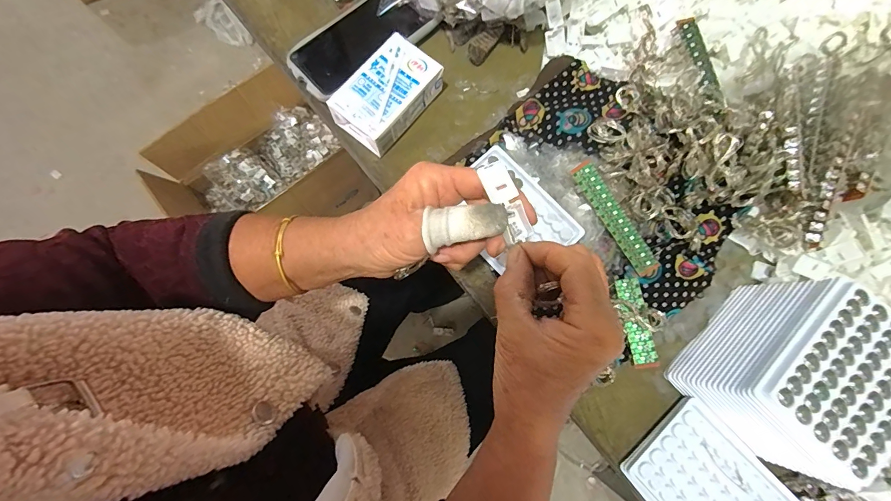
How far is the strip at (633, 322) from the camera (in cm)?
36.4
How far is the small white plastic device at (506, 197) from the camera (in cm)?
25.3
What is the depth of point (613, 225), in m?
0.375
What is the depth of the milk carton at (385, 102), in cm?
39.9
